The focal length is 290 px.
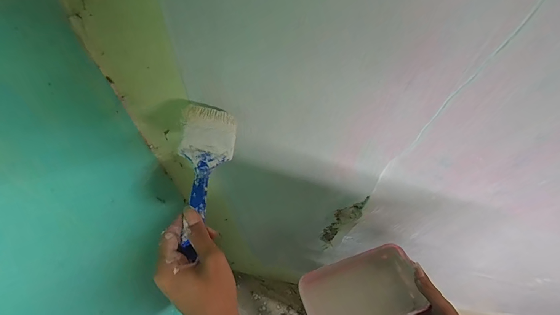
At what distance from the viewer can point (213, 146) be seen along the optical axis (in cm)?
34.5

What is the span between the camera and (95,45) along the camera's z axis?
32.0 centimetres

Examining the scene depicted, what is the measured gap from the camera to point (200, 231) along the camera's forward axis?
317mm

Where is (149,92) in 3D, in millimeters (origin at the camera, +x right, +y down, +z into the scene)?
(-166, -83, 370)

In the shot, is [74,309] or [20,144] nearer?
[20,144]

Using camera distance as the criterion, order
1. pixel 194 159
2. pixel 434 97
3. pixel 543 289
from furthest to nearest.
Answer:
pixel 543 289
pixel 194 159
pixel 434 97

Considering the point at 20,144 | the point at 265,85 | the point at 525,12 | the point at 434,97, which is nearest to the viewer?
the point at 525,12

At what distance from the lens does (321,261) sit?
3.054 ft

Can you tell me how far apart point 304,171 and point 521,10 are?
0.978 ft

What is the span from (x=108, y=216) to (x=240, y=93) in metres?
0.404

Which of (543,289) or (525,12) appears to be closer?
(525,12)

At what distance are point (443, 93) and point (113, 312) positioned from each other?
75.3 centimetres

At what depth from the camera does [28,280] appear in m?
0.482

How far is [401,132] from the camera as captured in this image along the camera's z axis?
0.350 m

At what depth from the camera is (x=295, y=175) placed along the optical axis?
0.452 meters

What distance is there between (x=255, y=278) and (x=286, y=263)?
1.241 ft

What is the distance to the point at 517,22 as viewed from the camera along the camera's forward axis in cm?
21.9

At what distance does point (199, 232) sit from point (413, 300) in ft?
1.326

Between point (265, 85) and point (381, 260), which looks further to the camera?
point (381, 260)

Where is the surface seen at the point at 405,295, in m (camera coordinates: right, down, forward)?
(0.220, 0.242, 0.511)

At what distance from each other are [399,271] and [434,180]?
19.3 cm

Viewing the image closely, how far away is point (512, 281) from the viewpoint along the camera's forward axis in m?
0.749

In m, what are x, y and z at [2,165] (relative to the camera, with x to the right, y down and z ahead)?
(-0.434, 0.013, 0.455)
